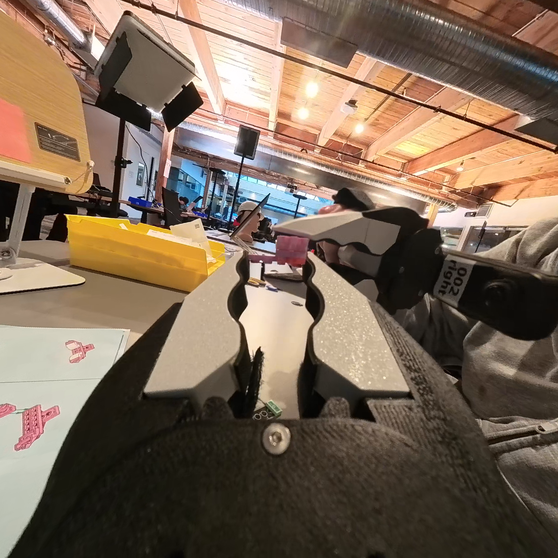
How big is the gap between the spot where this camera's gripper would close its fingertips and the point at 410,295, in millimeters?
138

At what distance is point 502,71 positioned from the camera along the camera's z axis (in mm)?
2027

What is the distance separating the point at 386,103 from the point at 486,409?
16.654ft

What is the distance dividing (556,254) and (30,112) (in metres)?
0.73

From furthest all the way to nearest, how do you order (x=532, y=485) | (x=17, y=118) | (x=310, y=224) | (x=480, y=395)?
1. (x=17, y=118)
2. (x=480, y=395)
3. (x=532, y=485)
4. (x=310, y=224)

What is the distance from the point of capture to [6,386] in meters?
0.19

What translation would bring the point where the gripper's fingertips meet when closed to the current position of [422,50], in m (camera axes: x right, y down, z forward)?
(1.213, -1.916, 1.829)

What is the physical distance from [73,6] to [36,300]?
5.82m

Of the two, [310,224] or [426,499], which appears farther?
[310,224]

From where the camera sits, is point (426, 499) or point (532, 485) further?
point (532, 485)

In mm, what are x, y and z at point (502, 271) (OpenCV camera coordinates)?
(151, -5, 158)

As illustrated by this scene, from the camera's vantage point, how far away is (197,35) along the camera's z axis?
10.885 ft

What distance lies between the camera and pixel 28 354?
22.5 centimetres

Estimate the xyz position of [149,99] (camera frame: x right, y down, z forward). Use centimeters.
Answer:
(-46.9, -64.8, 84.6)

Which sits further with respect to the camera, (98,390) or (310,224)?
(310,224)

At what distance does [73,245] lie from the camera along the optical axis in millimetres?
475

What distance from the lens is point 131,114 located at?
865mm

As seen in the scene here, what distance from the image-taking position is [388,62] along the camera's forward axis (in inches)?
84.87

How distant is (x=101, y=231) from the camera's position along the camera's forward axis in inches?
18.43

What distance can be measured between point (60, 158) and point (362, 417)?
58.7 centimetres

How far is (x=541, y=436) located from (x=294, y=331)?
0.32 meters

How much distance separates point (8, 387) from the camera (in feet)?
0.61

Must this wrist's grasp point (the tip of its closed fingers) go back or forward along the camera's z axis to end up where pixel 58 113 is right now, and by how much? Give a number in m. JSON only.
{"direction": "forward", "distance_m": 0.256}

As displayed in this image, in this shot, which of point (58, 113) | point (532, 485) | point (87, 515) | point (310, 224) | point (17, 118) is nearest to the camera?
point (87, 515)

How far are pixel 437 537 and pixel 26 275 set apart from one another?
0.56m

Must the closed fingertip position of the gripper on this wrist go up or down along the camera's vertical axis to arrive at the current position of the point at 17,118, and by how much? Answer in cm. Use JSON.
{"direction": "up", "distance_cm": 22.4}

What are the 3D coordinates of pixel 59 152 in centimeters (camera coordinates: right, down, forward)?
(-38.1, -21.9, 40.6)
